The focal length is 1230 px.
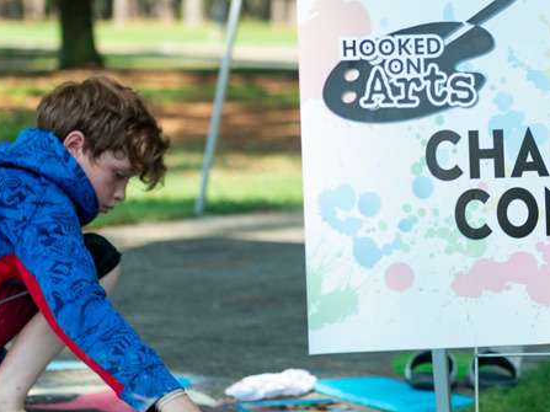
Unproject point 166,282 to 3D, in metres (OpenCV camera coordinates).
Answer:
(-0.54, 0.39, 6.26)

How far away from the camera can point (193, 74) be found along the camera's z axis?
2288 centimetres

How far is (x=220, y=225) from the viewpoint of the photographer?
8329 millimetres

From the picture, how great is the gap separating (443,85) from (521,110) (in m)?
0.18

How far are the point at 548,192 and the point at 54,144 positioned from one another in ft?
4.59

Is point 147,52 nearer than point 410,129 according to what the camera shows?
No

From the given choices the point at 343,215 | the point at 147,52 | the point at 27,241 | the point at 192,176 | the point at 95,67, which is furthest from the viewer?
the point at 147,52

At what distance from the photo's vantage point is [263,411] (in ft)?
13.3

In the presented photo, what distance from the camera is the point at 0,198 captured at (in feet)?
10.9

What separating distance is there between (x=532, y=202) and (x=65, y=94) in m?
1.42

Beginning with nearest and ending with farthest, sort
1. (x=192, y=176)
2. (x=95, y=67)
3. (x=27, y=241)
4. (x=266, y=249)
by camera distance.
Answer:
(x=27, y=241), (x=266, y=249), (x=192, y=176), (x=95, y=67)

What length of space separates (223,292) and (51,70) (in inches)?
641

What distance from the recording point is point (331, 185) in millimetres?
2666

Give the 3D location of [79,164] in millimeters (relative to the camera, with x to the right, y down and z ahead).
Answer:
(-534, -114, 3408)

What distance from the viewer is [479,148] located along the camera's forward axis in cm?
269

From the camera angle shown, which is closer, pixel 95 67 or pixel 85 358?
pixel 85 358

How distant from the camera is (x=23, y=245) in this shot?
3.22 meters

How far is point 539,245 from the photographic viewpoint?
2663 mm

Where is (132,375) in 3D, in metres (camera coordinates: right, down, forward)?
(-0.34, 0.40, 2.94)

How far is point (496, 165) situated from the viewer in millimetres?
2687

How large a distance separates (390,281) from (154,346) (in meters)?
2.38

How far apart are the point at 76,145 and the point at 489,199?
1265mm

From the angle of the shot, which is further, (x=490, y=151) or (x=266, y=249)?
(x=266, y=249)
